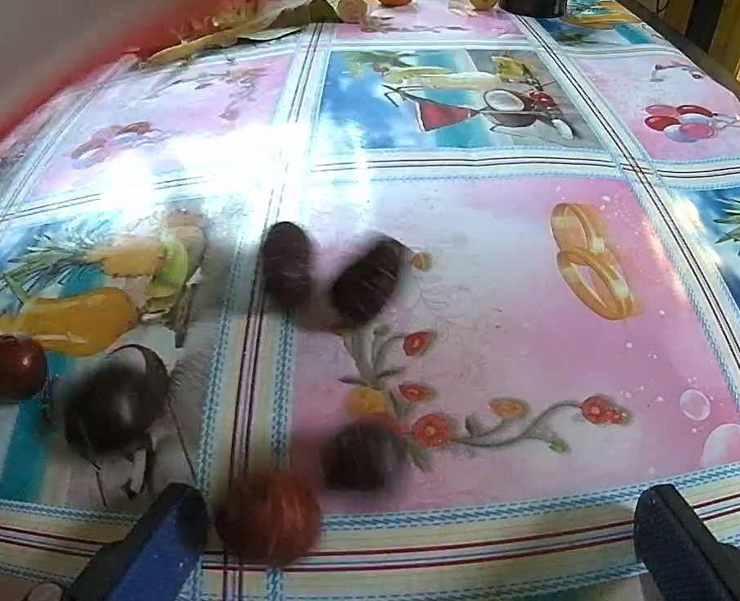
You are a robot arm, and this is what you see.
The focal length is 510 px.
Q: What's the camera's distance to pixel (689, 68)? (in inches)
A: About 10.2 in from the camera.
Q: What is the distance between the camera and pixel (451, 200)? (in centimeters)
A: Close to 18.0 cm.
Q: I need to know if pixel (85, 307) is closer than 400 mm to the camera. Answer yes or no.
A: Yes
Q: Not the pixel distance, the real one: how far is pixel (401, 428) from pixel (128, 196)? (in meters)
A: Around 0.157 m, point to point.
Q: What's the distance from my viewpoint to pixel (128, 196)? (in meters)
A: Maybe 0.198 m.
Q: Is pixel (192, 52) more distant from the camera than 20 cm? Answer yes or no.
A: Yes
